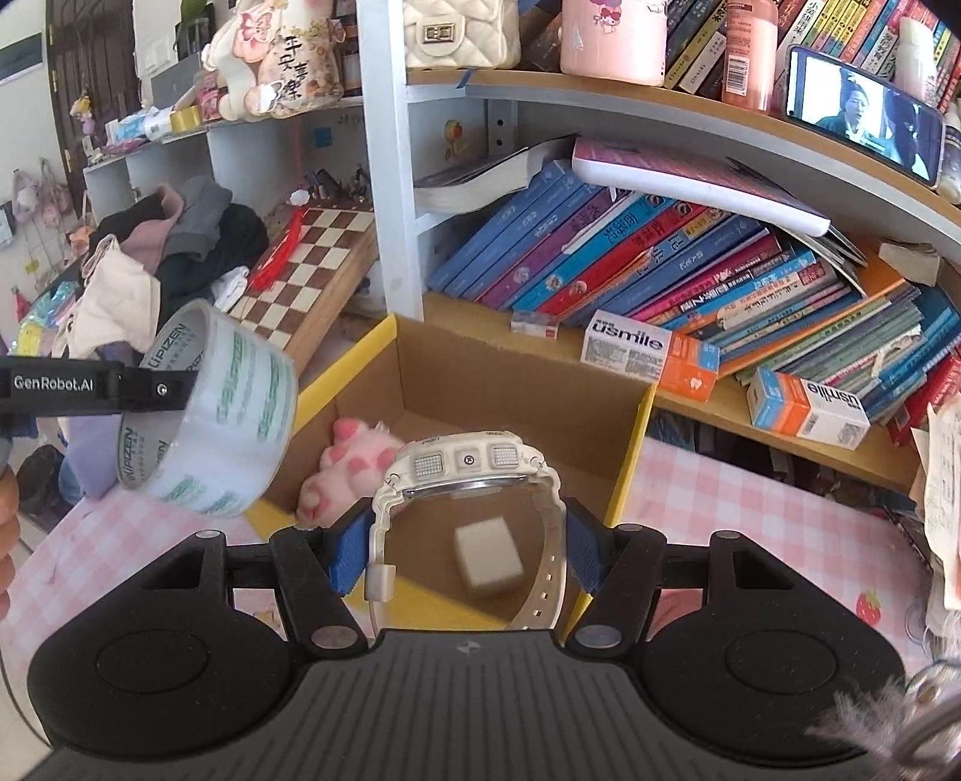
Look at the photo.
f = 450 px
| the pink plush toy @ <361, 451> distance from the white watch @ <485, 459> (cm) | 23.2 |
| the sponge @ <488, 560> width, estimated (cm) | 4.4 |
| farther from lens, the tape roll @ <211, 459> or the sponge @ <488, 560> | sponge |
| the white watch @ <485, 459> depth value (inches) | 4.9 |
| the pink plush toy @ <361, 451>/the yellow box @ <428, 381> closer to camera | pink plush toy |
